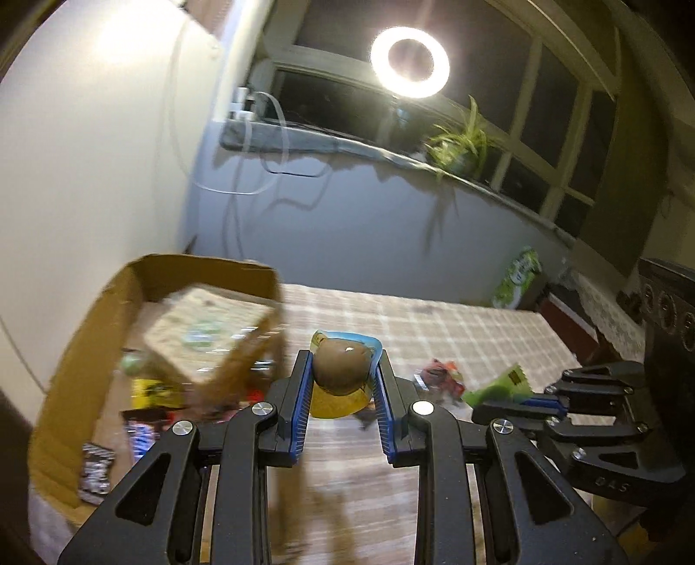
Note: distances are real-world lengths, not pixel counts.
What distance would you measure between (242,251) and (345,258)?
30.5 centimetres

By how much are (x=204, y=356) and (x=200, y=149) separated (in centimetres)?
57.9

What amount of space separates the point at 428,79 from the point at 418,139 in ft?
2.259

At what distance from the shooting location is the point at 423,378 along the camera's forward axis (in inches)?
9.50

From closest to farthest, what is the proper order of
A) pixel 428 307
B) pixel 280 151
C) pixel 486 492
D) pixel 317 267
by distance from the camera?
pixel 486 492 < pixel 428 307 < pixel 280 151 < pixel 317 267

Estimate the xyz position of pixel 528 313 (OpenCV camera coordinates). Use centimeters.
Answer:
(42.8, 5.6, 50.9)

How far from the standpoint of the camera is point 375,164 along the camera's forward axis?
65.5cm

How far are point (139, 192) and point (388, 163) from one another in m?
0.591

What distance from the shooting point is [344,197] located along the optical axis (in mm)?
695

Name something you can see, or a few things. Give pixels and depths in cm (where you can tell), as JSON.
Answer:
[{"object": "cardboard box", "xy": [87, 347]}, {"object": "round brown snack", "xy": [342, 364], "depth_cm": 10.4}]

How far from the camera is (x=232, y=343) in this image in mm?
164

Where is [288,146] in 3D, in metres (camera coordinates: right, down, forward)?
(-0.134, -0.350, 0.584)

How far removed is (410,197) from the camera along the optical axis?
2.376 ft

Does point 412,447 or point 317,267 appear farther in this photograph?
point 317,267

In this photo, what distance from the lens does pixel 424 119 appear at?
1.233 m

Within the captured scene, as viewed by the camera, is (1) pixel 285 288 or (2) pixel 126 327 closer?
(2) pixel 126 327

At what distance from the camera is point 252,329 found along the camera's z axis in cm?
17.3

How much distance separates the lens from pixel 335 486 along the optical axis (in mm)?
159
